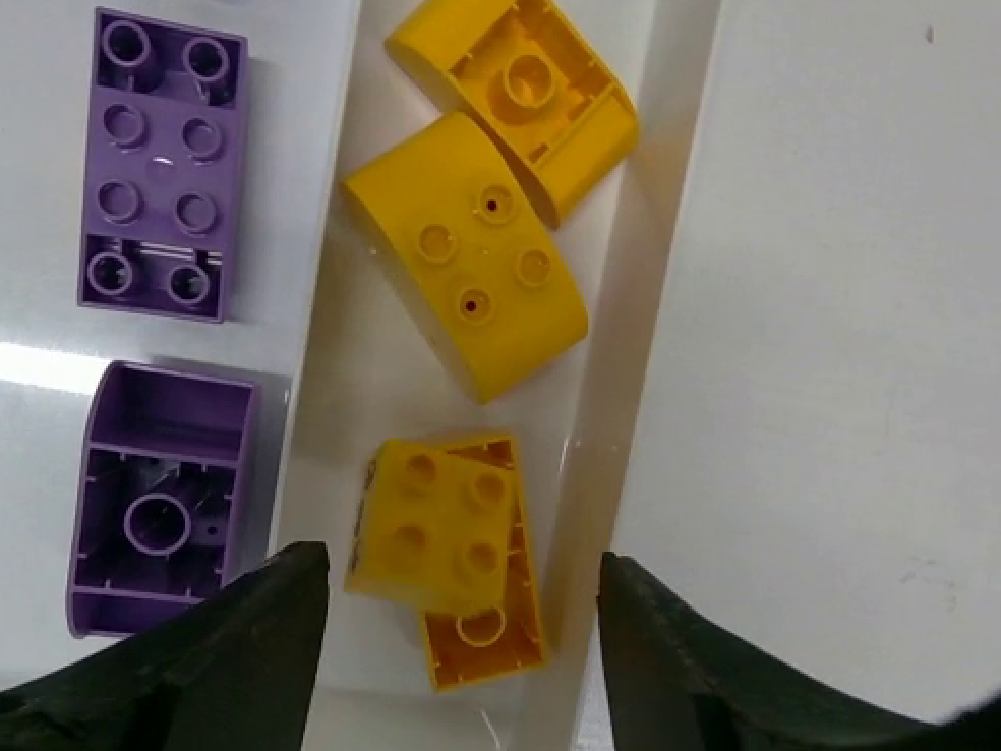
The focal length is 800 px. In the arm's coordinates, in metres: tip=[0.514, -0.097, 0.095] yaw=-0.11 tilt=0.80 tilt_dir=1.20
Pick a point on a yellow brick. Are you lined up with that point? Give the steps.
Yellow brick: at (434, 522)
Spot straight below the gripper: (413, 521)
Offset right in the image: about 0.006 m
Offset up in the image: about 0.000 m
Image right, in the arm's axes = (cos(yaw), sin(yaw)) = (cos(-0.11), sin(-0.11)) = (0.994, -0.110)
Image up, in the arm's axes = (-sin(yaw), cos(yaw)) = (0.110, 0.994)
Move = offset right * image right + offset up * image up = 0.006 * (0.994, -0.110) + 0.000 * (0.110, 0.994) = (0.006, -0.001) m
Goal = tip + move = (0.514, -0.097) + (0.006, -0.001) = (0.520, -0.098) m
Length of the move = sqrt(0.006^2 + (-0.001)^2) = 0.006 m
Lined up (within 0.02 m)? 0.006 < 0.02, so yes
